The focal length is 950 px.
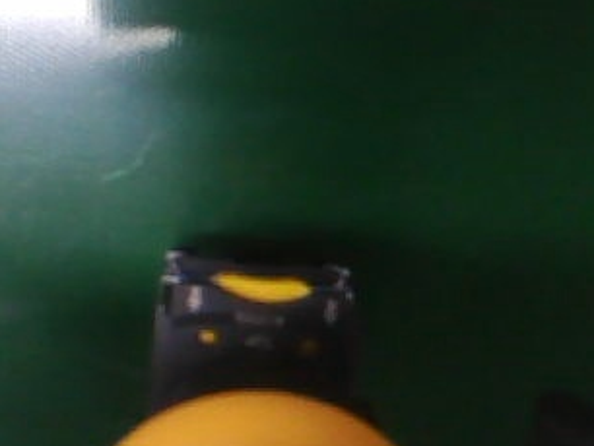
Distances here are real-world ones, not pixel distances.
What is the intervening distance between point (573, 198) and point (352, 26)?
0.155 feet

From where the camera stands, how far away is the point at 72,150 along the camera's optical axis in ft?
0.51

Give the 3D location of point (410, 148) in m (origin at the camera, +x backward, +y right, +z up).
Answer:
(-0.159, 0.019, 0.012)

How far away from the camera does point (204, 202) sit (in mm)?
159

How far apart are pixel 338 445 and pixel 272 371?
0.03m

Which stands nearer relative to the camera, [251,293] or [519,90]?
[251,293]

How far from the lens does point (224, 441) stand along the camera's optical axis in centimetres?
9.6

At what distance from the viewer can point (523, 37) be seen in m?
0.16

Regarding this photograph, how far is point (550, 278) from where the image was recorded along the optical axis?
0.542 feet

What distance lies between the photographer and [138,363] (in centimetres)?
16.3

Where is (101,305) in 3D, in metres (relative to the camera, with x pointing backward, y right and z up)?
(-0.160, -0.033, -0.014)

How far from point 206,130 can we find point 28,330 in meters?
0.05

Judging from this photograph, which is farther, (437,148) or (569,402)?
(437,148)

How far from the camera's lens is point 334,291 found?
0.440ft

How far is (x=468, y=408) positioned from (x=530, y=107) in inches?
2.07

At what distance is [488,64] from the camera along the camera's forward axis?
158 mm

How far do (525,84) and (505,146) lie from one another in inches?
0.41

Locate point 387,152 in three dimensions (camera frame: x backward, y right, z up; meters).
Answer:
(-0.159, 0.015, 0.012)

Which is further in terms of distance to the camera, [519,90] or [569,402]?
[519,90]

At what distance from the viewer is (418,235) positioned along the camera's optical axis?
0.532 ft
